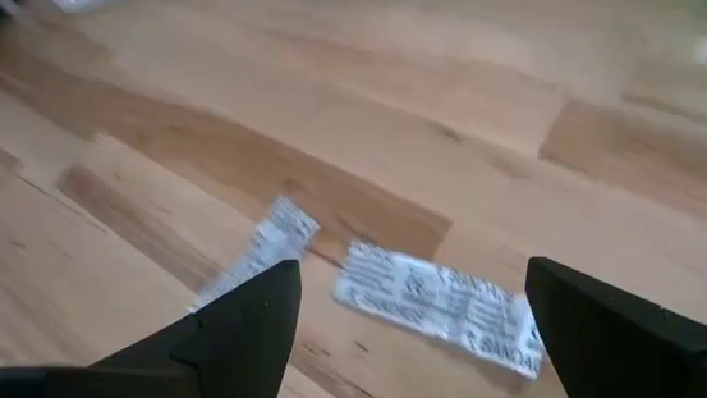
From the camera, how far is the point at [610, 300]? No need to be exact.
Roughly 3 inches from the viewpoint.
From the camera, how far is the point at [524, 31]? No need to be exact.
Roughly 9 inches from the viewpoint.
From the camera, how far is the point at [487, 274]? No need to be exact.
Roughly 7 inches from the viewpoint.
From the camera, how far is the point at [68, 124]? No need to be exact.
Roughly 12 inches from the viewpoint.
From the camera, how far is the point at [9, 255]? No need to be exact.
Roughly 10 inches from the viewpoint.
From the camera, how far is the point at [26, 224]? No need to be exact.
Roughly 10 inches from the viewpoint.
